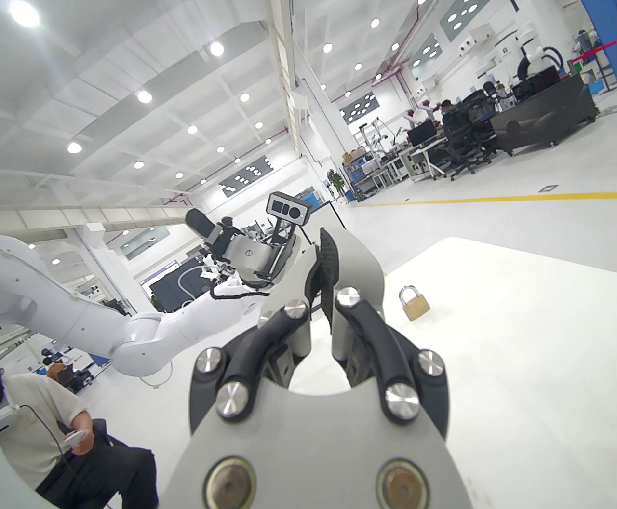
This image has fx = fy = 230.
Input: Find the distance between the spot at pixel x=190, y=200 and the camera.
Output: 633.8 centimeters.
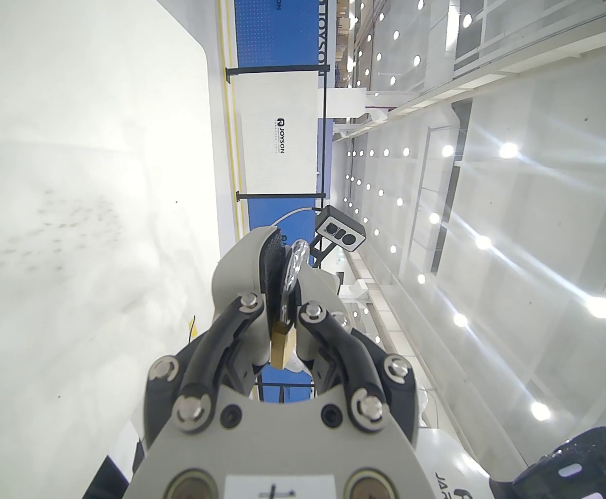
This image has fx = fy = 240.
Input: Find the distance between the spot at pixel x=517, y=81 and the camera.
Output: 319.4 centimeters.
